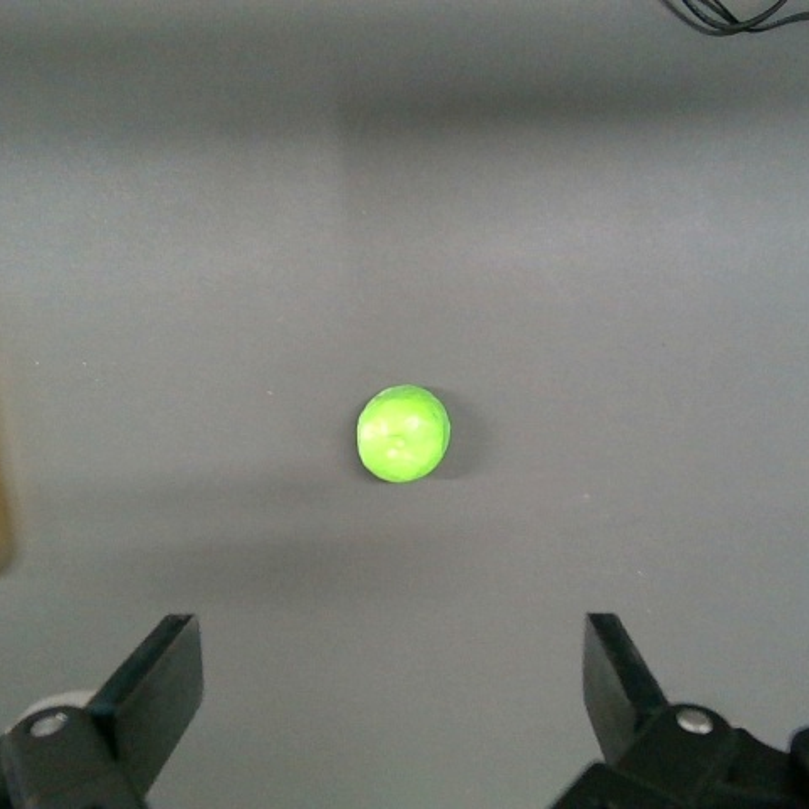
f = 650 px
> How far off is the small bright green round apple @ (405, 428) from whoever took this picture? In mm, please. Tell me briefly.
The z-distance from the camera to the small bright green round apple @ (405, 428) is 496 mm.
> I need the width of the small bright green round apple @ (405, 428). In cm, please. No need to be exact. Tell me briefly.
The width across the small bright green round apple @ (405, 428) works out to 7 cm.
